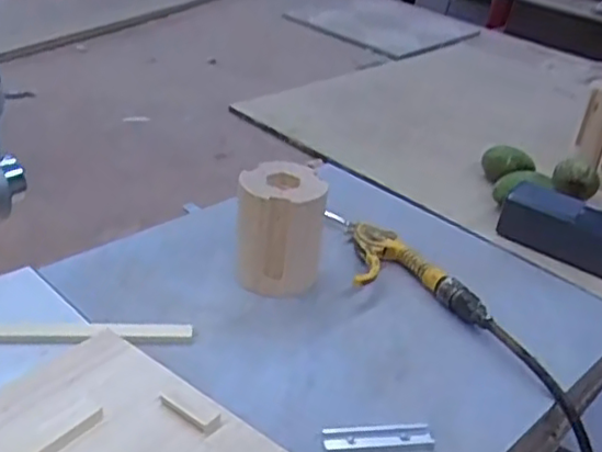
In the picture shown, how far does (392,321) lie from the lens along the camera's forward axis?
0.614 metres

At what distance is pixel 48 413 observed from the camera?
44.1 cm

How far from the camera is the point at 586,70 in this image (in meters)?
1.228

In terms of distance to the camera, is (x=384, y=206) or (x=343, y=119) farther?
(x=343, y=119)

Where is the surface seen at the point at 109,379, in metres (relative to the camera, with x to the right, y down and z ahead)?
(-0.131, 0.105, 0.473)

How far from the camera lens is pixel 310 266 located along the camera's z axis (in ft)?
2.050

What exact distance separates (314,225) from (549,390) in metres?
0.234

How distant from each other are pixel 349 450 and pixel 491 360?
16.4 cm

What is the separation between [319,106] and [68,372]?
2.114 feet

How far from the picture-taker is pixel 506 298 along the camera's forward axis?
70.7 centimetres

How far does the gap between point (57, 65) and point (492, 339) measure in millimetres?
812

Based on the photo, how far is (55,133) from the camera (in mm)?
924

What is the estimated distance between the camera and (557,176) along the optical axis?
0.834 meters

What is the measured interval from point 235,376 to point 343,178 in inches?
14.35

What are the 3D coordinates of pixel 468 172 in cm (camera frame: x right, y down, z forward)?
(21.0, -6.7, 87.9)

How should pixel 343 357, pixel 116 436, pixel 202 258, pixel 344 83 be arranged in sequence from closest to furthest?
pixel 116 436 < pixel 343 357 < pixel 202 258 < pixel 344 83

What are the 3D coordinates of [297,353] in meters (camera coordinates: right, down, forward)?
(-0.003, 0.104, 0.569)

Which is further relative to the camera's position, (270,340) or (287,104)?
(287,104)

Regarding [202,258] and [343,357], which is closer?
[343,357]

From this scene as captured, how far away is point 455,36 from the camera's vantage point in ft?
4.504

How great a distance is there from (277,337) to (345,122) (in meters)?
0.518

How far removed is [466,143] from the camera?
1.010 meters

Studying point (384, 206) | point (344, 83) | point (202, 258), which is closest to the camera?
point (202, 258)
